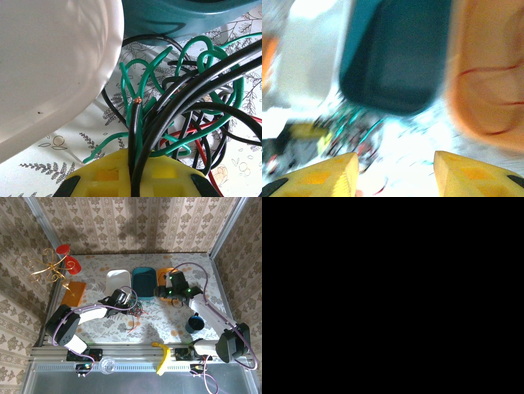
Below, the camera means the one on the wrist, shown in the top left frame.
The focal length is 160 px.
Q: Could you estimate how far pixel column 176, row 42 is from the camera in mm?
A: It's about 131 mm away.
Q: How far is pixel column 162, row 171 from where the picture was taken in mm?
A: Looks like 72 mm.
Q: Does the gap between the lens and pixel column 105, row 55 exceed 40 mm? Yes or no?
A: yes
Q: Give an estimate of the distance between pixel column 105, row 55 and pixel column 14, row 36. Report lengths in mm.
A: roughly 95 mm
Q: What's the depth to pixel column 85, row 18 in mm?
A: Roughly 119 mm from the viewpoint.
